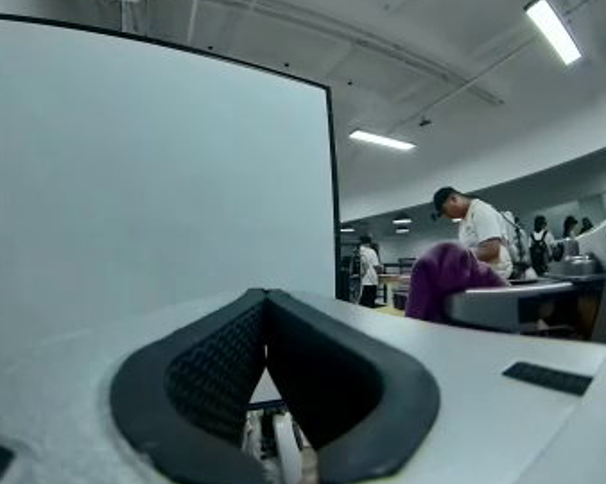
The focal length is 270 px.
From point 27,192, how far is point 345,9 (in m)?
2.83

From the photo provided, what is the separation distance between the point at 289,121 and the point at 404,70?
10.872 feet

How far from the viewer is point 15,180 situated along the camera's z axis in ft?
1.21

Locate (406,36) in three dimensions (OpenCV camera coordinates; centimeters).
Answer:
(122.2, -211.8, 233.4)

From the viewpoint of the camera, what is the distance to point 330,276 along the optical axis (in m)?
0.75

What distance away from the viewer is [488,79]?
301.8 centimetres

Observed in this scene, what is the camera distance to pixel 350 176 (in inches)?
248.11

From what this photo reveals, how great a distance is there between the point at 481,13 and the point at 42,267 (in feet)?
11.96

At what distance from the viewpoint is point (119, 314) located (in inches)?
19.54

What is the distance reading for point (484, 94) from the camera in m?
3.28

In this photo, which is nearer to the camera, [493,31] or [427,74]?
[493,31]

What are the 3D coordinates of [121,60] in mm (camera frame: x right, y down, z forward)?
(-446, -424, 466)

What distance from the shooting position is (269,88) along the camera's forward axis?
2.225 ft

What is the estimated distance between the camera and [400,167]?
17.090 feet

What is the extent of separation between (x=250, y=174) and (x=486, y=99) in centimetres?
447.8

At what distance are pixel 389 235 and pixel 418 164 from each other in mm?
1939

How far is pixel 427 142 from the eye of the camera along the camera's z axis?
182.10 inches

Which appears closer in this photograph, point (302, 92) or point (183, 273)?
point (183, 273)

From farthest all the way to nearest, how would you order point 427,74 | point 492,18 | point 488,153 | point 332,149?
1. point 488,153
2. point 427,74
3. point 492,18
4. point 332,149

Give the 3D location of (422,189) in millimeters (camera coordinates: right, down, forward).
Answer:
(2254, -897, 4945)

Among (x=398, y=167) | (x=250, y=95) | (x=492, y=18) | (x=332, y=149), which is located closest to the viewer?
(x=250, y=95)

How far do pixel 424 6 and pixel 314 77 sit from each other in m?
1.72
